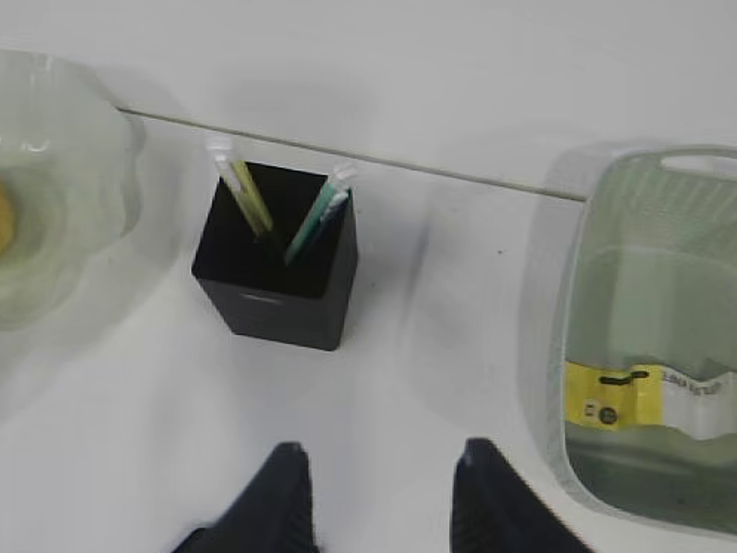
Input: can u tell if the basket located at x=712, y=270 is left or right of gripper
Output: right
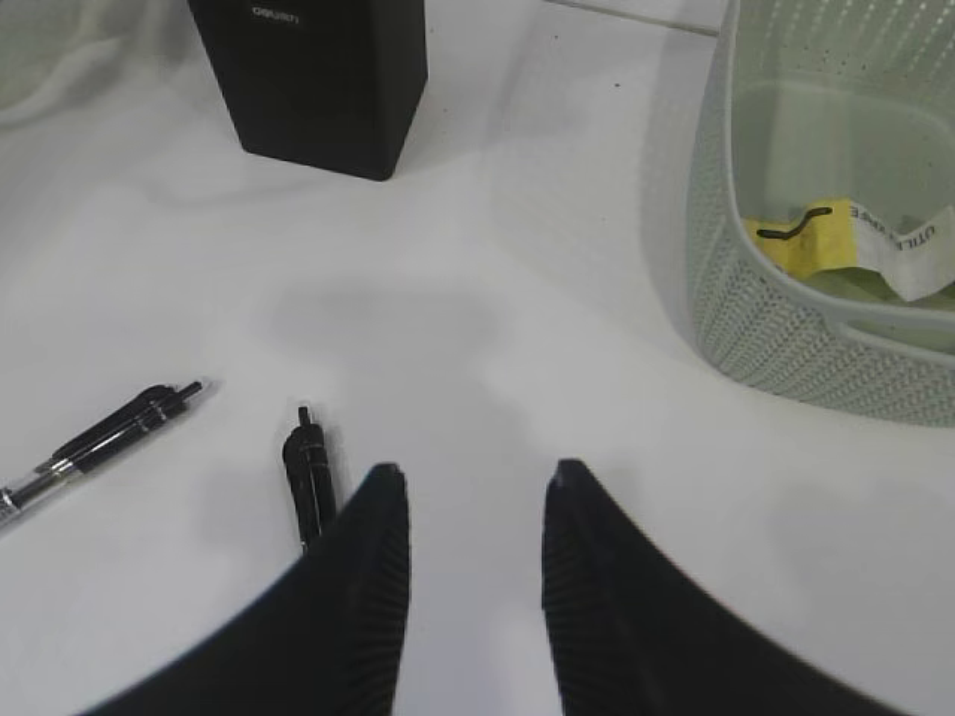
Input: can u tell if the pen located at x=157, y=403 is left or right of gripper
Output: left
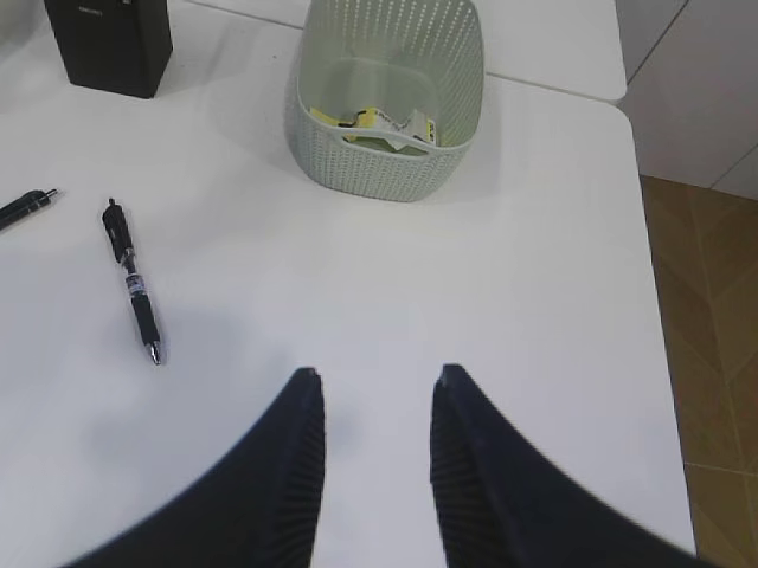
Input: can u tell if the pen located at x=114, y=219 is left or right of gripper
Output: left
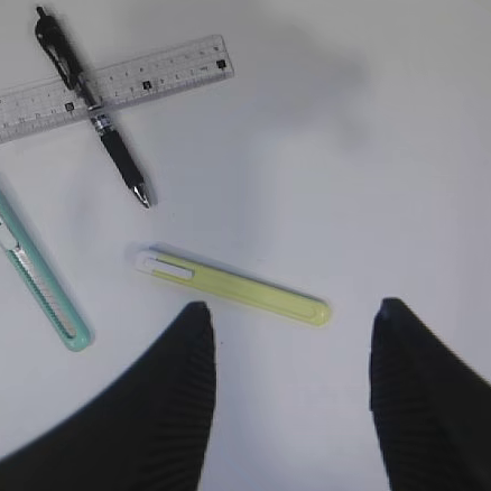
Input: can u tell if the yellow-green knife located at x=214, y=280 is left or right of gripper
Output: left
